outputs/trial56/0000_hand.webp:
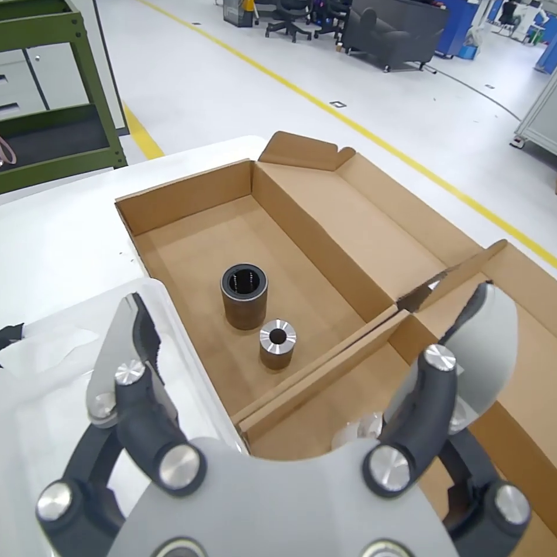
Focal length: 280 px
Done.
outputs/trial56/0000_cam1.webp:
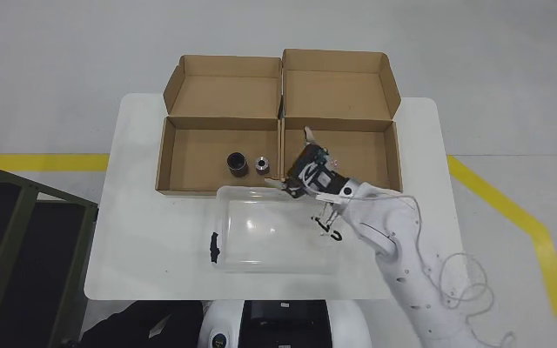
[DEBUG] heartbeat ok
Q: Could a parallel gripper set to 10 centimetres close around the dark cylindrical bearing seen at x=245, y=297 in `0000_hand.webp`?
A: Yes
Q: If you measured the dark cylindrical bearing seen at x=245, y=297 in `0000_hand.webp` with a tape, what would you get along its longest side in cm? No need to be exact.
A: Approximately 8 centimetres
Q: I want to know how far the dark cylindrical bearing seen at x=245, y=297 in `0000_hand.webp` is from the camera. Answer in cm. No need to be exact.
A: Approximately 29 centimetres
